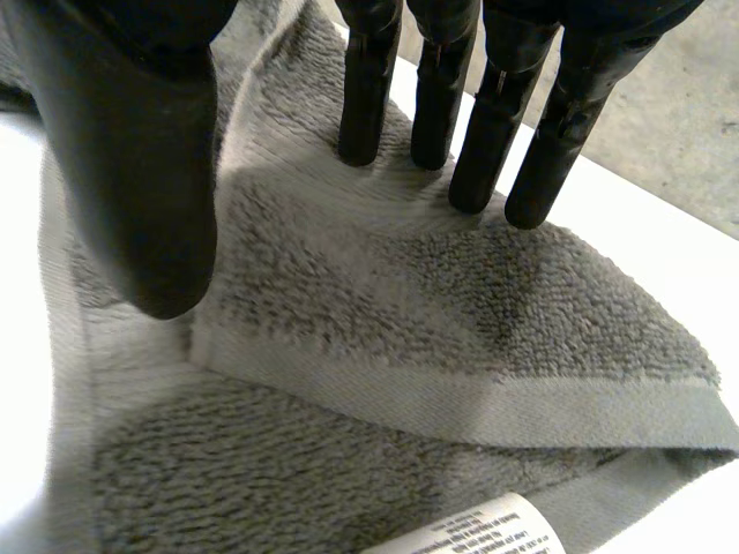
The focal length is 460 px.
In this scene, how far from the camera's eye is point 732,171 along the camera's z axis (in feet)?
1.793

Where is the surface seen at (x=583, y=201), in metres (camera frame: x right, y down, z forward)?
(0.248, -0.082, 0.515)

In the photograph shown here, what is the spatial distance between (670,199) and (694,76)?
0.147m

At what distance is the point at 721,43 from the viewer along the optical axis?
509 mm

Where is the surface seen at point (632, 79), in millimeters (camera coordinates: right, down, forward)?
(331, -241, 558)

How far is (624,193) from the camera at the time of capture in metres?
0.562

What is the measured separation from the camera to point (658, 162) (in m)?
0.579

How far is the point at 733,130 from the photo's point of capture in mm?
532

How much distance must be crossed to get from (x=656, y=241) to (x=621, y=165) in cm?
13.8

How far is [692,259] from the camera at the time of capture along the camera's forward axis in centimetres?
51.3

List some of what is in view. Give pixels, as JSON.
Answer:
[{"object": "care label", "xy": [479, 537]}]

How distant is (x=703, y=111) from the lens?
539 millimetres

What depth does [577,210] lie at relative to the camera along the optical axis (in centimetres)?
49.9
